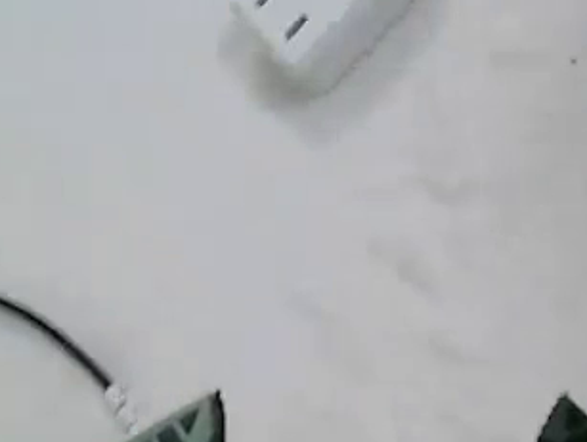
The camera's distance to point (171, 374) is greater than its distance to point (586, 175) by 0.036 meters.
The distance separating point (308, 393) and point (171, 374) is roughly 0.041 meters.
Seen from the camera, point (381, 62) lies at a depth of 0.225 meters.
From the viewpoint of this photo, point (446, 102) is 0.217 meters away.
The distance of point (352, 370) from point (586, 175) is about 0.073 meters.
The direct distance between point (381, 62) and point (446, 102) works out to 0.021 meters.
